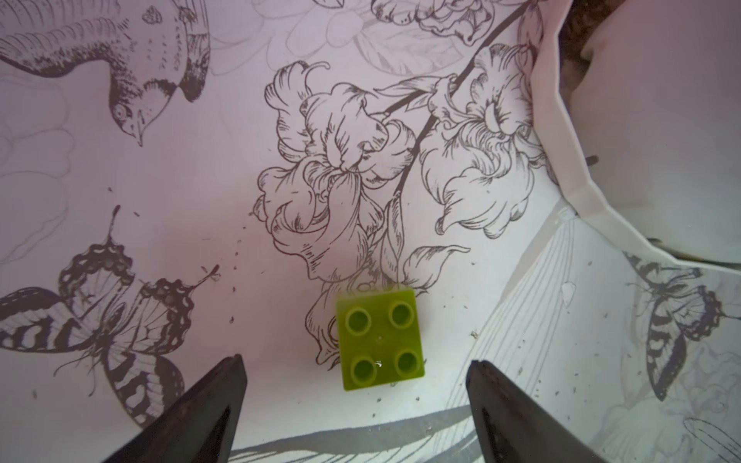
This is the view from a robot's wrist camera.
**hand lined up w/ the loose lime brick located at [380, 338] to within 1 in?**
yes

